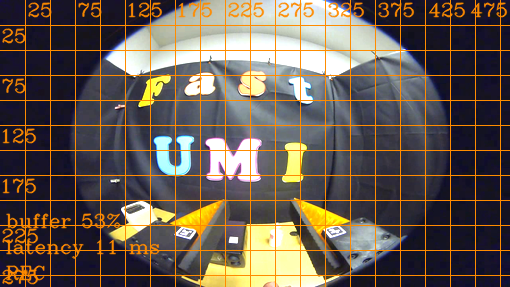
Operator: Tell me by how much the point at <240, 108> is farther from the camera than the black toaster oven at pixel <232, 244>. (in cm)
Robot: 51.8
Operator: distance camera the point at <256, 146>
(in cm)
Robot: 84.5
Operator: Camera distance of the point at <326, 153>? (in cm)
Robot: 96.5
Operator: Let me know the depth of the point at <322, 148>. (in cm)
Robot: 95.7
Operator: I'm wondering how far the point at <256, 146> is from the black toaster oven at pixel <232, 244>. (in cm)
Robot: 65.6
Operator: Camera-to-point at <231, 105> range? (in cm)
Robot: 81.5
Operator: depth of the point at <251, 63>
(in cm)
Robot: 87.0
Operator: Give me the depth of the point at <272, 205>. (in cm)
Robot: 85.6
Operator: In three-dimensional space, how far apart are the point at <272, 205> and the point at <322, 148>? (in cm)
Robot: 63.8
